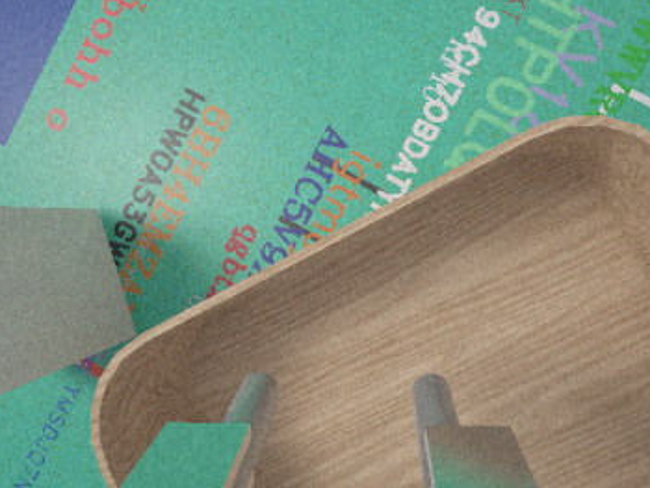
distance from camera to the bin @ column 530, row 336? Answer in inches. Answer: 8.2 inches.
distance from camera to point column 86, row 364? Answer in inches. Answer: 10.5 inches.
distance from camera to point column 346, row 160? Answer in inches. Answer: 8.9 inches.
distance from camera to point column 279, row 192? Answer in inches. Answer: 9.3 inches.
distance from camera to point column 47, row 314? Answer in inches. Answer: 8.2 inches.
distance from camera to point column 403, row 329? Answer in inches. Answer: 8.8 inches.
